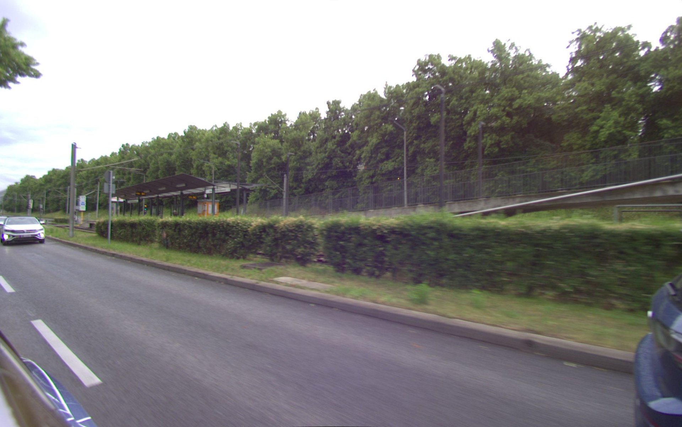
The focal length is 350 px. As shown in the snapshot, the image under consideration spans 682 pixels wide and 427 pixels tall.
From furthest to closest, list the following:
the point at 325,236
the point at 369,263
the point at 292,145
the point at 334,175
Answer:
the point at 292,145 → the point at 334,175 → the point at 325,236 → the point at 369,263

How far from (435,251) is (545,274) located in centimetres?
182

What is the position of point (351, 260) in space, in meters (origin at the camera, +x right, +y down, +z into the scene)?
(0.35, 1.06, 8.05)

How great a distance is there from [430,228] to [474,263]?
3.38 ft

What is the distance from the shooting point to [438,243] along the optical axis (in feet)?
22.1

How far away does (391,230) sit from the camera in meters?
7.52

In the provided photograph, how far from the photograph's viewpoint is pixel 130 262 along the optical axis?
1152cm

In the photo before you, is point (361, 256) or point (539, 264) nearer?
point (539, 264)

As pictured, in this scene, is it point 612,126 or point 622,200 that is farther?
point 612,126

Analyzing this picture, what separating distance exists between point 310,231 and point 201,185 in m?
20.5

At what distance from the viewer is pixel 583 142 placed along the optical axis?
29.9m

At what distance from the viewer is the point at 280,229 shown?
10.1m

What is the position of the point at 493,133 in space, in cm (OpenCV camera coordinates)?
(1495, -724, 3357)

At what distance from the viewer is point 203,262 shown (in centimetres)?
1020

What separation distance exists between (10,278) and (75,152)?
54.3ft

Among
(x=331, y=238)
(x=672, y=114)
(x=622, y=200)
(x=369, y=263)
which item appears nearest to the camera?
(x=369, y=263)

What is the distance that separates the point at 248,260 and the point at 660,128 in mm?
33919

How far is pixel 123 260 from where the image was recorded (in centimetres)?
1214

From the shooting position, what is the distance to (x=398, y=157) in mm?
41300

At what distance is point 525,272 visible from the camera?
584cm

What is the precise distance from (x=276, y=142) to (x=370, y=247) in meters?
53.2

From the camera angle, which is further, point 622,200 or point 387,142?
point 387,142

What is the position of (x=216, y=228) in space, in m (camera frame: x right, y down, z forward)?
(-4.09, 0.55, 12.14)
